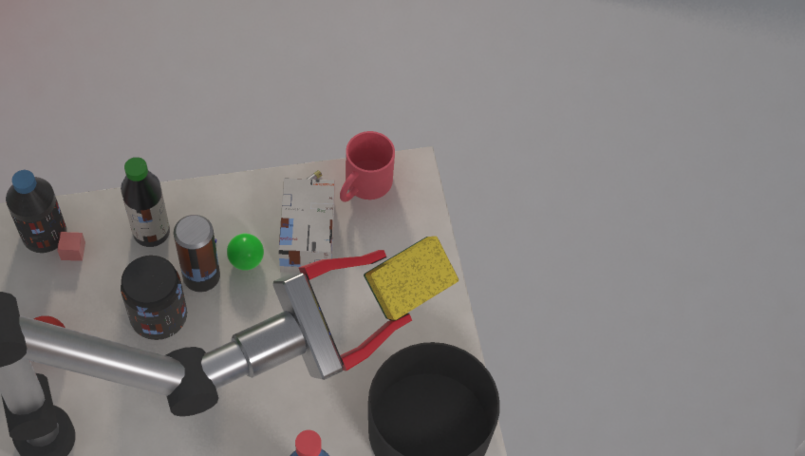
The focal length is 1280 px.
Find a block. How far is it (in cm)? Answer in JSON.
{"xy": [71, 246], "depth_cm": 180.6}
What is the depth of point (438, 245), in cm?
165.4
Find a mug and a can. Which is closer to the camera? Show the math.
Mug: pixel (368, 166), depth ≈ 192.8 cm
Can: pixel (196, 253), depth ≈ 171.1 cm
Depths: 171.1 < 192.8
Closer to the camera: can
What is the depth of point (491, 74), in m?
3.102
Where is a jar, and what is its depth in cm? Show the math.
Location: (154, 297)
Edges: (125, 304), (183, 290)
Span in pixels = √((183 - 125)² + (304 - 290)²) = 60 px
True span ≈ 7.8 cm
Distance from the camera = focal length × true span / span in pixels = 1280 × 7.8 / 60 = 166.4 cm
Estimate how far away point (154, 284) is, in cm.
169.3
